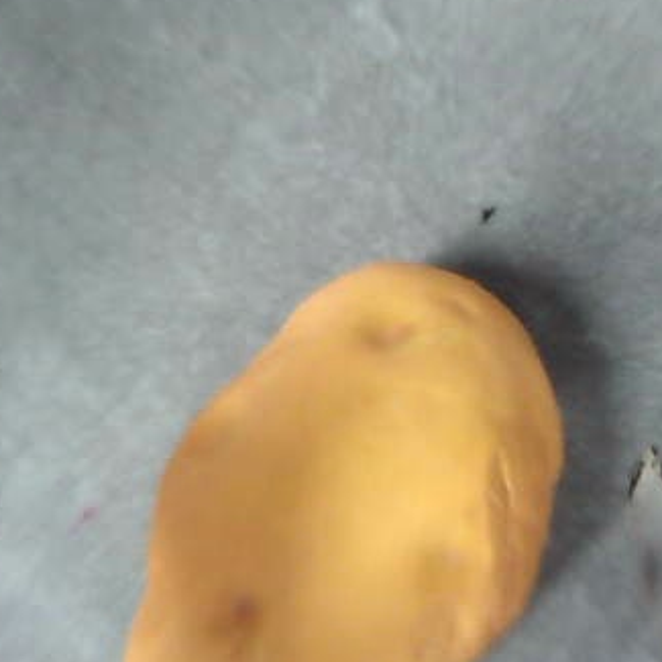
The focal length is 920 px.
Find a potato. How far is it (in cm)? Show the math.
Location: (357, 495)
Endpoints: (205, 405), (478, 659)
Apparent size = √((478 - 205)² + (659 - 405)²) = 373 px
Real size ≈ 6.1 cm
Distance = focal length · real size / apparent size = 920 · 6.1 / 373 = 15.0 cm
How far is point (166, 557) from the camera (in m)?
0.15
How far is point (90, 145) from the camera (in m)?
0.22
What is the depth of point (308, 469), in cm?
14.3
